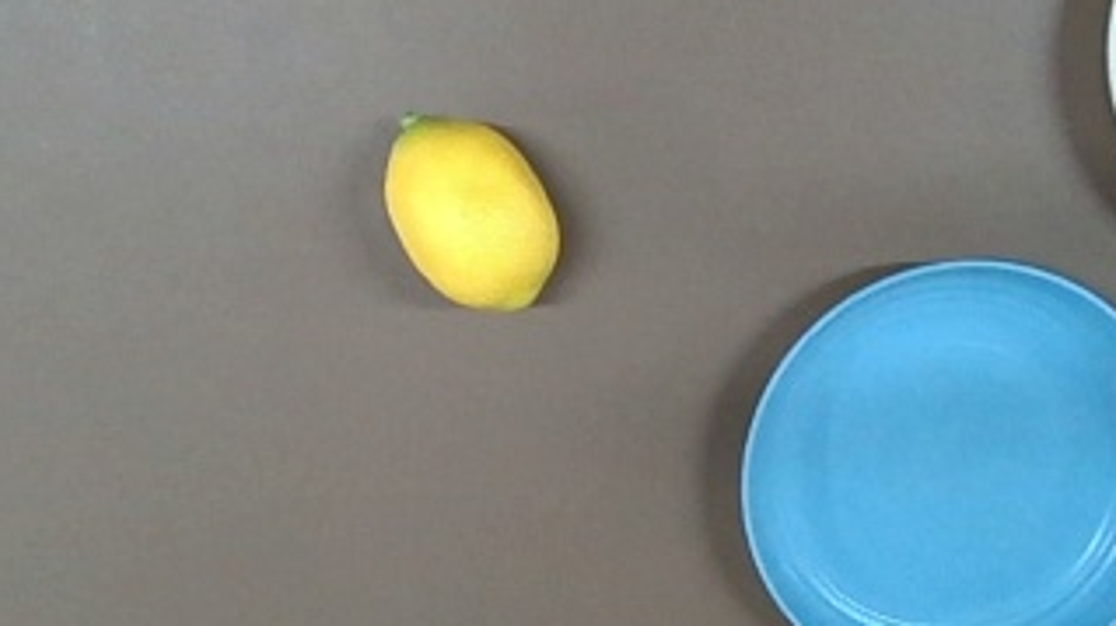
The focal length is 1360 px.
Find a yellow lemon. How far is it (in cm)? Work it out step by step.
Pixel: (467, 204)
Endpoints: (472, 124), (472, 306)
Apparent size = 306 - 124 = 182 px
Physical size ~ 7.5 cm
Distance from the camera = focal length * physical size / apparent size = 1360 * 7.5 / 182 = 56.0 cm
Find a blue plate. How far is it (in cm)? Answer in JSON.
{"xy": [967, 456], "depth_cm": 62.0}
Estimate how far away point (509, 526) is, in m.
0.63
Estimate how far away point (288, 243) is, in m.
0.61
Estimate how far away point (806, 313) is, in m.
0.62
